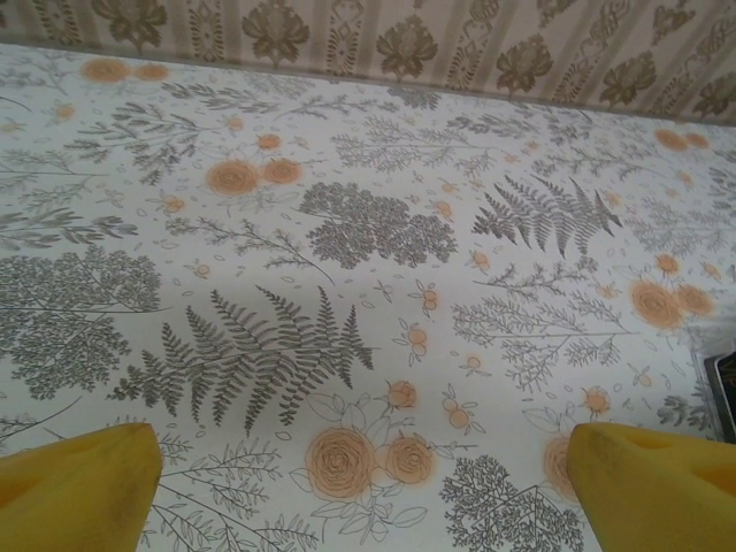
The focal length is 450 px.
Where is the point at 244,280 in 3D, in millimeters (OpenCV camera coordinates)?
(-90, 2, 316)

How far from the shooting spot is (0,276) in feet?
0.936

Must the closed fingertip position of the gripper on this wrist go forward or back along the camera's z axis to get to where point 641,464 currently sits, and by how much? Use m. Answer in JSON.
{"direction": "back", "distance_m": 0.018}

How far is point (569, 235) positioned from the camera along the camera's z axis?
0.402 metres

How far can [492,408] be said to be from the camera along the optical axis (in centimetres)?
29.4

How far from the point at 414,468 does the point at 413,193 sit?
0.228 meters

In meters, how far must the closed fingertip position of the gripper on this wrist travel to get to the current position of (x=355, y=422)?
0.188

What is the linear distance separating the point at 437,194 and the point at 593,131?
9.37 inches

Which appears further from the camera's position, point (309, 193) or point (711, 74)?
point (711, 74)

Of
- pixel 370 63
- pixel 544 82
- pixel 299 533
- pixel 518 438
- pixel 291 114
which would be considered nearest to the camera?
pixel 299 533

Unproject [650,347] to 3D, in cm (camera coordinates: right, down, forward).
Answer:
(21.6, 5.5, 34.5)

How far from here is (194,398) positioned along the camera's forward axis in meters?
0.264

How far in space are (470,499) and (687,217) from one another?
0.372 metres

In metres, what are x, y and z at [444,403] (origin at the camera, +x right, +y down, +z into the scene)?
(0.047, 0.082, 0.290)

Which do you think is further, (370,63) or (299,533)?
(370,63)

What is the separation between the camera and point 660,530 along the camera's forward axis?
2.81 inches

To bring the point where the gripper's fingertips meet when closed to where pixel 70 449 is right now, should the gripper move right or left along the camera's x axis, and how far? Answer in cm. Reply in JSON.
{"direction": "left", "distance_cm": 5.2}

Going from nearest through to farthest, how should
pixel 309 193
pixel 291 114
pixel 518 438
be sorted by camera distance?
pixel 518 438 → pixel 309 193 → pixel 291 114

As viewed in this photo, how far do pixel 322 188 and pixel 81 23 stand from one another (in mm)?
314

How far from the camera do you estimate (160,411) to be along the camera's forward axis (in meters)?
0.257

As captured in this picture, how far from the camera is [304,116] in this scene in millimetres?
429

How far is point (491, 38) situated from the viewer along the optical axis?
49.0 centimetres

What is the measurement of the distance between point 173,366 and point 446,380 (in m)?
0.174

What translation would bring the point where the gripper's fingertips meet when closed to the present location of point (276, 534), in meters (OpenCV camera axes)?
(-0.052, 0.100, 0.139)

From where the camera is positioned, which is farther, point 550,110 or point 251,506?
point 550,110

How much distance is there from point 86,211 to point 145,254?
6.1 centimetres

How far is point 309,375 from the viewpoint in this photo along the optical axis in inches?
11.20
